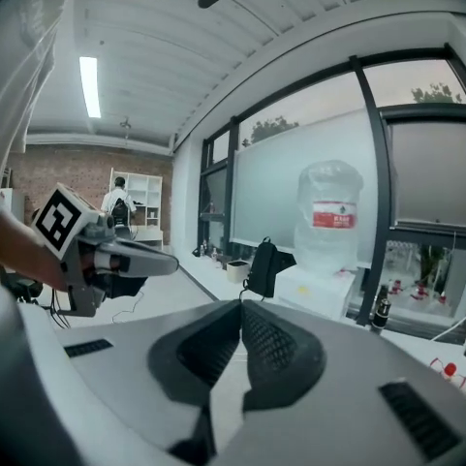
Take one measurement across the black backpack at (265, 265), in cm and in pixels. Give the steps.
Real span ≈ 46.2 cm
Edge pixels: (257, 293), (272, 244)
Span in the image = sqrt((272 - 257)^2 + (293 - 244)^2) = 51 px
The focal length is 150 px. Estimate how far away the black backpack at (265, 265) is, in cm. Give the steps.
Depth = focal length * real span / span in the image = 150 * 46.2 / 51 = 135.9 cm
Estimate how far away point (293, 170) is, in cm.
128.0
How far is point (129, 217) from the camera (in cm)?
181.4
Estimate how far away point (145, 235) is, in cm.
243.1
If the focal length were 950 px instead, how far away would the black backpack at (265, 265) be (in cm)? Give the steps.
Depth = focal length * real span / span in the image = 950 * 46.2 / 51 = 860.6 cm
